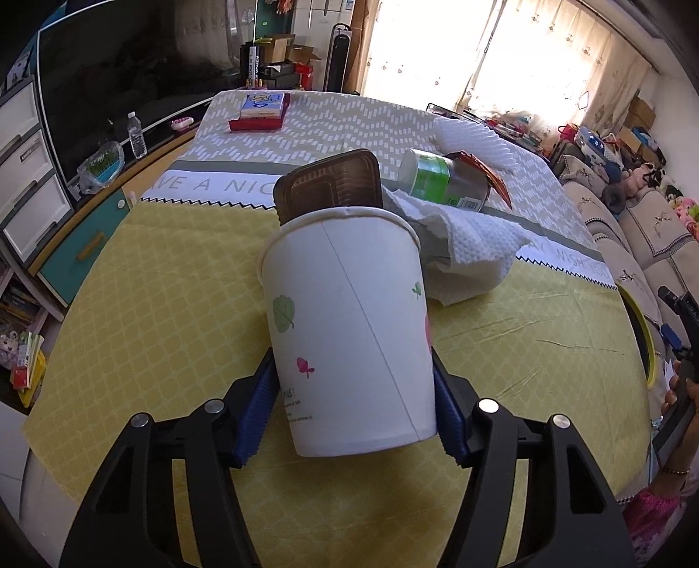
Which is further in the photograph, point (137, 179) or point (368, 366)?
point (137, 179)

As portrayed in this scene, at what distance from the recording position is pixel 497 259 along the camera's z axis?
14.6 centimetres

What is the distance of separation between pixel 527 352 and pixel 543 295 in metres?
0.072

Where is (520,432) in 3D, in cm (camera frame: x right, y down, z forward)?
(5.4, 4.5, 6.3)

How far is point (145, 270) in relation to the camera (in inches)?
5.97

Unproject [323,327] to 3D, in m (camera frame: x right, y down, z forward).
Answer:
(-0.007, 0.012, 0.082)

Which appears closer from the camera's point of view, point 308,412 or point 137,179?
point 308,412

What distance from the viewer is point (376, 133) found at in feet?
1.082

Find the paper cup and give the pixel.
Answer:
(349, 323)

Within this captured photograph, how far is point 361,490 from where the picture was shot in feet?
0.337

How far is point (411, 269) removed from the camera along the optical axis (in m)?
0.097

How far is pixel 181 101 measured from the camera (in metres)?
1.075

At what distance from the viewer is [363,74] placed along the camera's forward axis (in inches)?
82.61

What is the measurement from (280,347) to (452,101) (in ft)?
9.640

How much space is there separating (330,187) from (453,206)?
0.125m

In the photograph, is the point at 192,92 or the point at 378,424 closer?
the point at 378,424

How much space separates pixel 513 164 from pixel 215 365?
467mm

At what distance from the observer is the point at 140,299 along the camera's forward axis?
0.139 m
